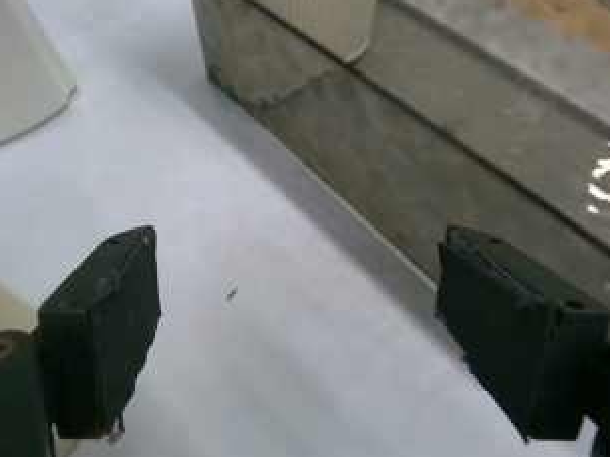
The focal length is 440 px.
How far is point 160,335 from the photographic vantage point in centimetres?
18.6

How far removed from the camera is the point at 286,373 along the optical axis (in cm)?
18.2

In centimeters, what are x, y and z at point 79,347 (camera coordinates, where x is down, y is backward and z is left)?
(1.8, -6.4, 3.5)

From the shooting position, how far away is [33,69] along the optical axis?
220 mm

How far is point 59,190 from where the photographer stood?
0.725 ft

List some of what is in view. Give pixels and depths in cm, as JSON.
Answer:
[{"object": "tray wall", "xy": [439, 178], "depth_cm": 15.8}]

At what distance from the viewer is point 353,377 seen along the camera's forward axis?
18.2 cm

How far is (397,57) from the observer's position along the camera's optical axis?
282mm

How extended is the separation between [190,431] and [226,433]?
1.4 centimetres

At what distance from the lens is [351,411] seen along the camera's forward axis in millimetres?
176

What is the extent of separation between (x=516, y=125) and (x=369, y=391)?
171 mm

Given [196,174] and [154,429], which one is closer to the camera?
[154,429]

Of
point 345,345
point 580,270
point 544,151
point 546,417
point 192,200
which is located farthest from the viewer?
point 544,151

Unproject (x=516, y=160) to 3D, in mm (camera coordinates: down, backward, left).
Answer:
(-36, -244, -111)

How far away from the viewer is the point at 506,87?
271mm

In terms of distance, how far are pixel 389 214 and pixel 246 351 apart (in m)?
0.087

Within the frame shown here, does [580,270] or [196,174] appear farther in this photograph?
[196,174]

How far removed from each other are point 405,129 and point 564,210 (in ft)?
0.394
